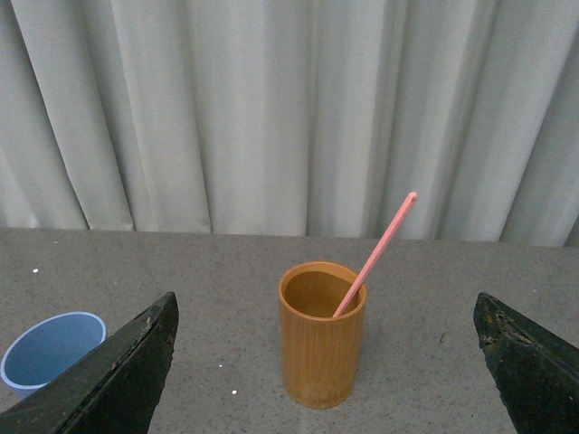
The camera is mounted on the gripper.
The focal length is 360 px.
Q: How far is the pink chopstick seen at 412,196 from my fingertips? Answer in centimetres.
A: 20.6 centimeters
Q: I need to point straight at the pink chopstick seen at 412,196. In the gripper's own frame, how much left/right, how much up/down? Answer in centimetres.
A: 8.8 centimeters to the right, then 5.5 centimeters down
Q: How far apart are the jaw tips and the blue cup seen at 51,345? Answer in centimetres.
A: 33.6 centimeters
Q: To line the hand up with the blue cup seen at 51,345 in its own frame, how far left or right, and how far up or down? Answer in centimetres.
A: 22.9 centimeters to the left, then 19.5 centimeters down
